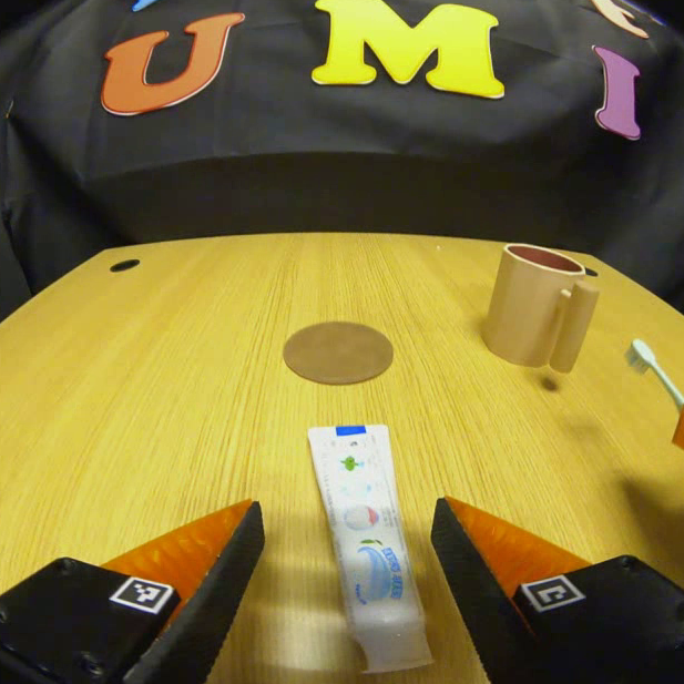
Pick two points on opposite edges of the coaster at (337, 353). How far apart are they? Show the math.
Actual size ≈ 9.6 cm
Edge pixels: (283, 353), (394, 353)
Apparent size = 394 − 283 = 111 px
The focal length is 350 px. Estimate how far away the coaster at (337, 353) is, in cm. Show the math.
Distance = focal length × actual size ÷ apparent size = 350 × 9.6 ÷ 111 = 30.3 cm
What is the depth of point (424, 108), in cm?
44.6
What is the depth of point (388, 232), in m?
0.62
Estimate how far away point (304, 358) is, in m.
0.30
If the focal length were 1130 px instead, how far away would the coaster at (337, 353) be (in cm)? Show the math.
Distance = focal length × actual size ÷ apparent size = 1130 × 9.6 ÷ 111 = 97.7 cm
